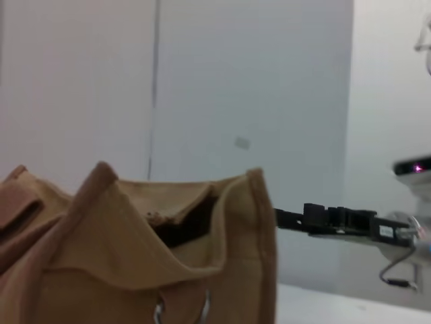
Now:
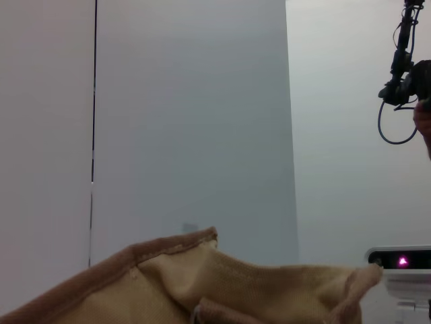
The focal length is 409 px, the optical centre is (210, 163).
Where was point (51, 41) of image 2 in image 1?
out of view
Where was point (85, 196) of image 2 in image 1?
[145, 103]
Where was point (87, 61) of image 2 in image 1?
out of view
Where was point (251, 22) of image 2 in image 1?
out of view
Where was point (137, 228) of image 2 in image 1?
[189, 136]
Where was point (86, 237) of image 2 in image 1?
[144, 140]
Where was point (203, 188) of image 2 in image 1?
[252, 104]
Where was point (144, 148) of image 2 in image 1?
[200, 62]
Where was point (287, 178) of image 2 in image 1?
[336, 100]
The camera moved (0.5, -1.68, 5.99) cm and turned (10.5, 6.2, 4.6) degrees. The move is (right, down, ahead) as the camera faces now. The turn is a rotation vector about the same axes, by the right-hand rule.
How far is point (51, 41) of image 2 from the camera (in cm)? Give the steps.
In image 1: out of view, so can't triangulate
Depth ≈ 71.8 cm
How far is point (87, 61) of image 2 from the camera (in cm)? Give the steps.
In image 1: out of view, so can't triangulate
Depth ≈ 84.7 cm
